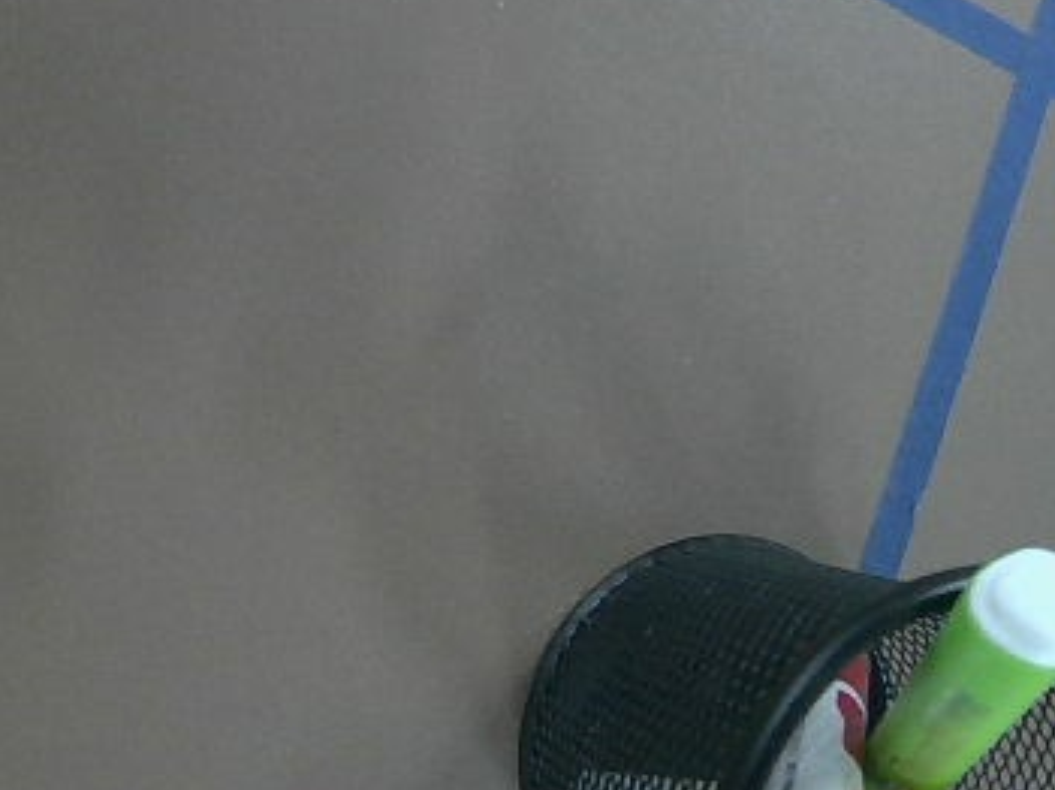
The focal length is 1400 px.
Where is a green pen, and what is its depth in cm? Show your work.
Location: (1017, 628)
Edges: (937, 638), (1020, 717)
Size in the image = √((1020 − 937)² + (717 − 638)²) = 115 px
Actual size ≈ 1.6 cm
Depth = focal length × actual size / size in the image = 1400 × 1.6 / 115 = 19.5 cm
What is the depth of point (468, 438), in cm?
26.5
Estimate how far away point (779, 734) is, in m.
0.197
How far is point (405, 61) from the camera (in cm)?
26.2
